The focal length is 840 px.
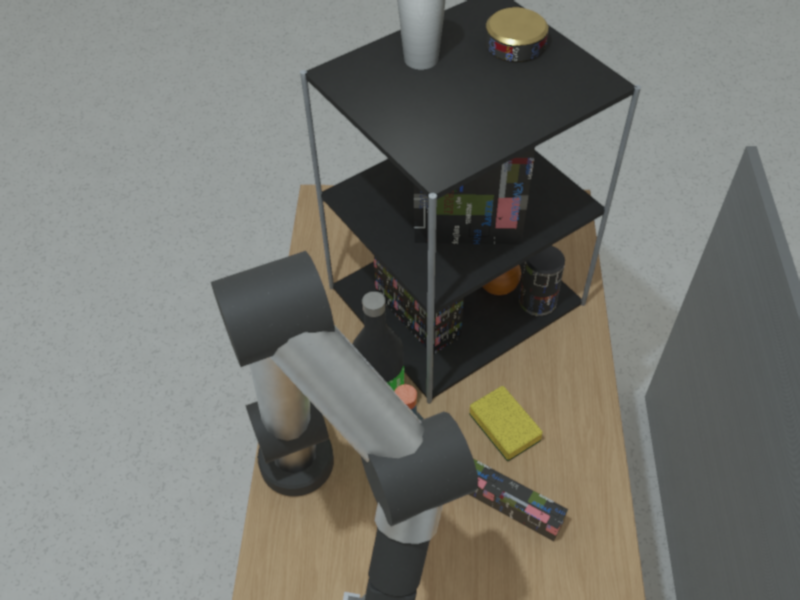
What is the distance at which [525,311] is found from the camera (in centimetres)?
147.6

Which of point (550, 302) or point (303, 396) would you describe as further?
point (550, 302)

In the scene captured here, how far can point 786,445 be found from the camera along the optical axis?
53.97 inches

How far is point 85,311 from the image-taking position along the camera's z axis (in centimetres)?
251.3

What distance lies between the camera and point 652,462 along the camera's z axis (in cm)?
217.5

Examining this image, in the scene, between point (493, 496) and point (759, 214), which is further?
point (759, 214)

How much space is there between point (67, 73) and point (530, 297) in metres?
2.49

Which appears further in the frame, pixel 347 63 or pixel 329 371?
pixel 347 63

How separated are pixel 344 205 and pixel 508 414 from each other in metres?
0.42

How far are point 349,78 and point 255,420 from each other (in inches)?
19.23

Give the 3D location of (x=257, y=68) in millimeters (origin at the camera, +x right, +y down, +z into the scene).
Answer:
(-547, -888, 3220)

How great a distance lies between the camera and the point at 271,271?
792 mm

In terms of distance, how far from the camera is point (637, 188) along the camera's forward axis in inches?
109.70

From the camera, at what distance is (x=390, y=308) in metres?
1.48

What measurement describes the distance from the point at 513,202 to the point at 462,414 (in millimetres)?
372

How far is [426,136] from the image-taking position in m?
1.07

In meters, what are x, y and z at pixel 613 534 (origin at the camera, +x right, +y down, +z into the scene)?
(0.314, 0.345, 1.235)

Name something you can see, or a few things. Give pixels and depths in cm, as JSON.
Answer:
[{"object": "can", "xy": [542, 281], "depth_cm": 139.0}, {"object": "sponge", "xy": [505, 423], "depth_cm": 131.7}]
